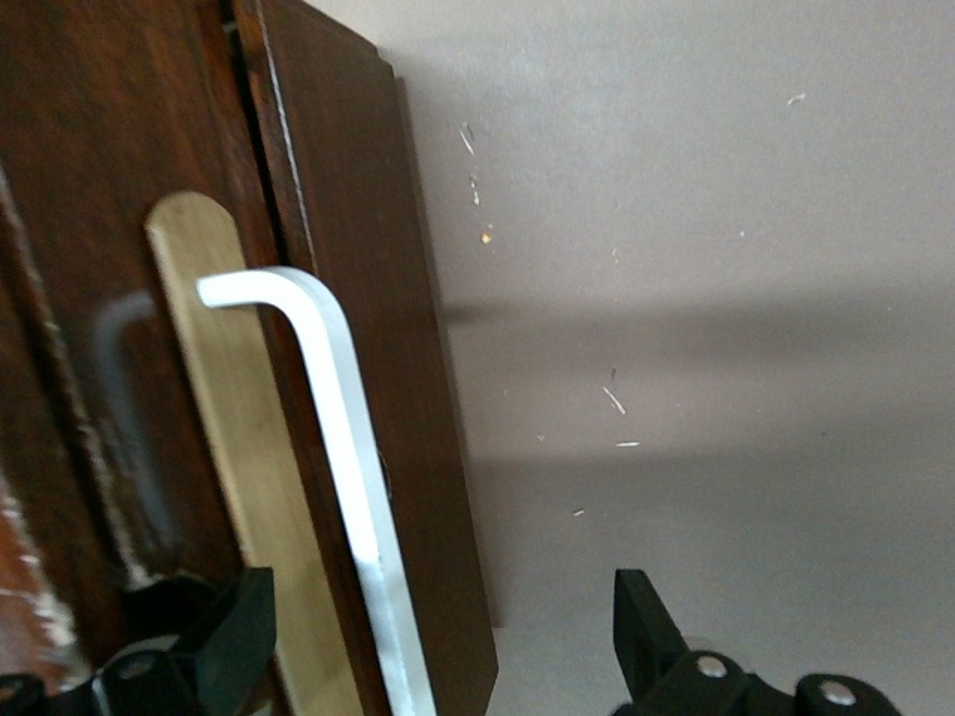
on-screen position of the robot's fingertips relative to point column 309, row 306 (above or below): Below.
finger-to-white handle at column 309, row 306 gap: 0.086 m.
